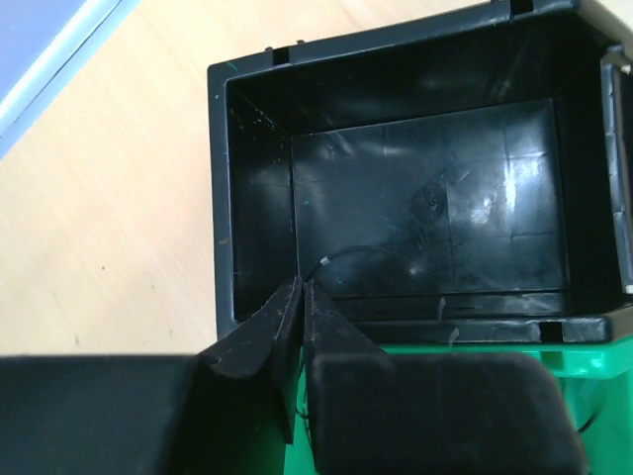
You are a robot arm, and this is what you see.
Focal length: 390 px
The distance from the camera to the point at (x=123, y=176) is 27.0 cm.
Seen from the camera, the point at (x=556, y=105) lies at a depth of 19.3 cm.
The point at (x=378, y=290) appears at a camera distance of 21.7 cm.
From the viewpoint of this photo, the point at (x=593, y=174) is 16.4 cm away.
